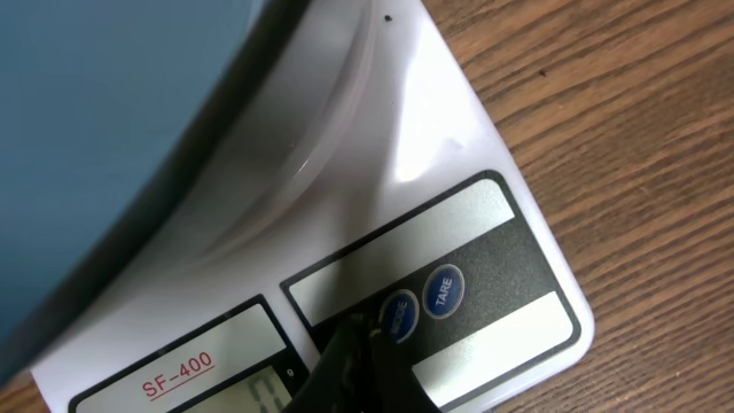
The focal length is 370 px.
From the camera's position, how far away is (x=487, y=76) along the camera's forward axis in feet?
0.40

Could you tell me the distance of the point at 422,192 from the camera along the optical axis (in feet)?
0.34

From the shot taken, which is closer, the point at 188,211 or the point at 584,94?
the point at 188,211

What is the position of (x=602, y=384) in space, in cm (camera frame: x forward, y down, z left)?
(11.8, 5.7, -7.5)

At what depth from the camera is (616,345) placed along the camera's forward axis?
0.12 metres

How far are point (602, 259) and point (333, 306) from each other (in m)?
0.09

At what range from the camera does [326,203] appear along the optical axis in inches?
4.06

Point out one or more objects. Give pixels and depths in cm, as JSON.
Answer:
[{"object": "MODE button", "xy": [397, 311], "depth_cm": 10.5}]

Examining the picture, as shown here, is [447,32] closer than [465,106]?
No

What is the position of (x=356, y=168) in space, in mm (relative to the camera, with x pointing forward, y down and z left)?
(103, -11, 3)

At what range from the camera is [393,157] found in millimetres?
103

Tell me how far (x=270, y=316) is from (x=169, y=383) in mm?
37

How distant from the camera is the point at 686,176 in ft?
0.39

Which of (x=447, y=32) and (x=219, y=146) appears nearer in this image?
(x=219, y=146)

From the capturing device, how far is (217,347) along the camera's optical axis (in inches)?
4.19

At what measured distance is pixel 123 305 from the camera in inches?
4.15

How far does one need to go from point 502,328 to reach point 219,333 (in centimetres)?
8.1
